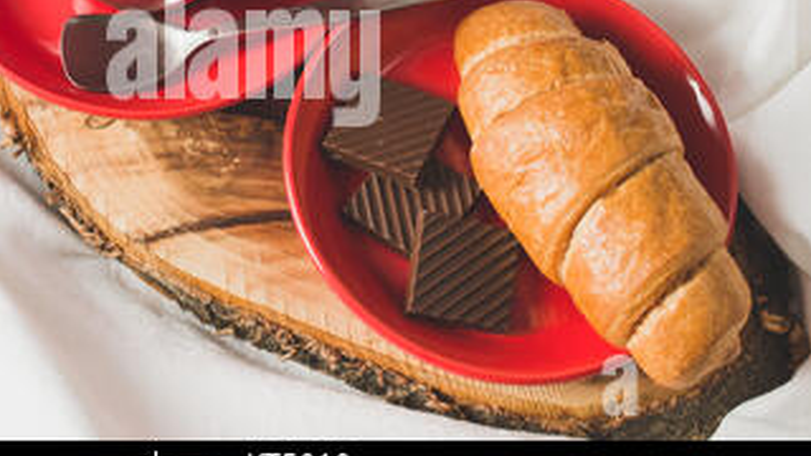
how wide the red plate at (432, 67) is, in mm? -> I'd put it at 145 millimeters.
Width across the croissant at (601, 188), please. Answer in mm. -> Maybe 61 millimeters.
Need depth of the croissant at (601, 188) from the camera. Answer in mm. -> It's 516 millimeters away.
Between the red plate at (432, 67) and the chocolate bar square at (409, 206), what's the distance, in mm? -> I get 61 millimeters.
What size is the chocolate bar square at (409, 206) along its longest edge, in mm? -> I'd say 46 millimeters.
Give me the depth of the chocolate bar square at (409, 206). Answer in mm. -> Around 548 millimeters.
